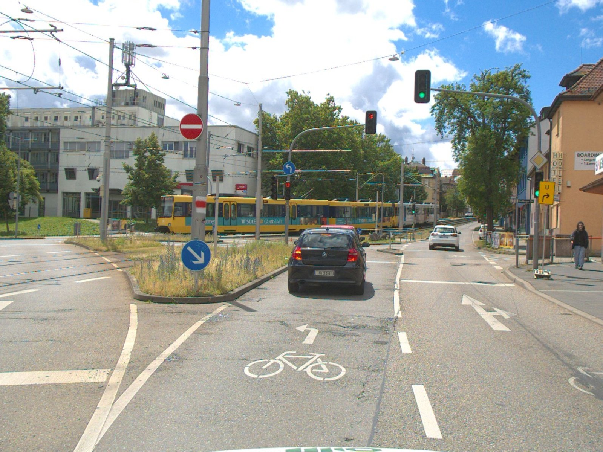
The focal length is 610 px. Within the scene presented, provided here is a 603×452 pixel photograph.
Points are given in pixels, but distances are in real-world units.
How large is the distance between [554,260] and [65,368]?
2226 centimetres

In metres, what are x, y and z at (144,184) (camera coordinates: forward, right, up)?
(70.69, -18.27, 4.58)

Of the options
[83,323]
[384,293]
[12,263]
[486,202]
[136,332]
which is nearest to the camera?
[136,332]

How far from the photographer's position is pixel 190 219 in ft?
168

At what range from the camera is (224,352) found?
23.9ft

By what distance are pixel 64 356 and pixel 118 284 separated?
7.68 metres

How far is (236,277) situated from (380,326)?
5.75m

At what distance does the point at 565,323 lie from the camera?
32.8 ft

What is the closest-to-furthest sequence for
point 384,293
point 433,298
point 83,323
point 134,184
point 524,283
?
point 83,323
point 433,298
point 384,293
point 524,283
point 134,184

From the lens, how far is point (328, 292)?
13667 mm

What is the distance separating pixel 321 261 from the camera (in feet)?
42.7

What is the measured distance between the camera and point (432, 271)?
67.0 ft

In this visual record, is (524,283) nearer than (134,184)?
Yes

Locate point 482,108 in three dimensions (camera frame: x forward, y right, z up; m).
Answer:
(44.17, 13.16, 8.12)

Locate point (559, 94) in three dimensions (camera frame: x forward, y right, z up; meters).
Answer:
(34.63, 14.71, 7.13)

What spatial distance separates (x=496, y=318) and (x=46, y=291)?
9076 mm

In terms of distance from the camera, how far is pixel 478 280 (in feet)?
57.2

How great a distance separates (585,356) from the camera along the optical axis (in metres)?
7.34

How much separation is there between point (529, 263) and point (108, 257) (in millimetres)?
16470

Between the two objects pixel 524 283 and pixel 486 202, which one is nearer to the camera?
pixel 524 283

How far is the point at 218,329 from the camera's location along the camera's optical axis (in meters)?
8.85

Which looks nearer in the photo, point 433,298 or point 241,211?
point 433,298

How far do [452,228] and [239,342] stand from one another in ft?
101
